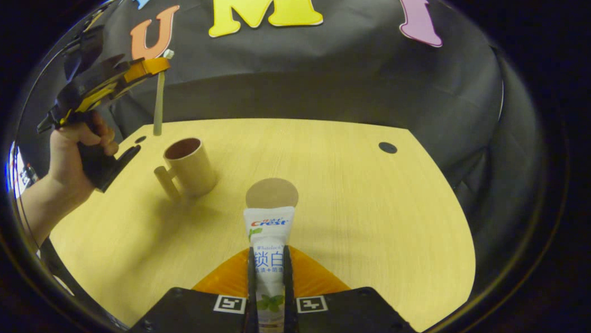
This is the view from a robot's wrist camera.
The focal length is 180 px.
Along the viewing direction, how far away is the point at [136, 238] in mm?
Answer: 201 mm
Depth check: which is nearer the camera, the point at [228, 222] or the point at [401, 172]?
Answer: the point at [228, 222]
Please tell me whether the point at [322, 65] or the point at [268, 196] is farther from the camera.
Answer: the point at [322, 65]
For this image, determine the depth of the point at [190, 213]. [mm]
Answer: 264 mm
I need the actual distance from the point at [138, 232] to the point at [322, 65], not the on-screen one. [mm]
Answer: 602 mm
